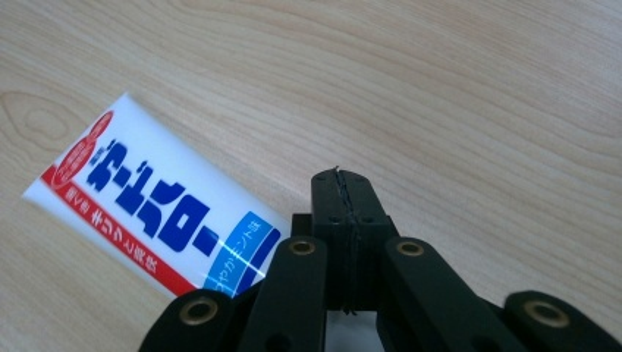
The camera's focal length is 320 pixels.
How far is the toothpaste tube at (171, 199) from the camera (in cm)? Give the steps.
Real size ≈ 5.1 cm
Edge pixels: (122, 261), (203, 160)
Apparent size = √((203 - 122)² + (261 - 160)²) = 129 px
Distance from the camera = focal length · real size / apparent size = 320 · 5.1 / 129 = 12.7 cm
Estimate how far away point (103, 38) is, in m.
0.171
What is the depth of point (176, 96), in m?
0.157
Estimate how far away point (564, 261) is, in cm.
12.7
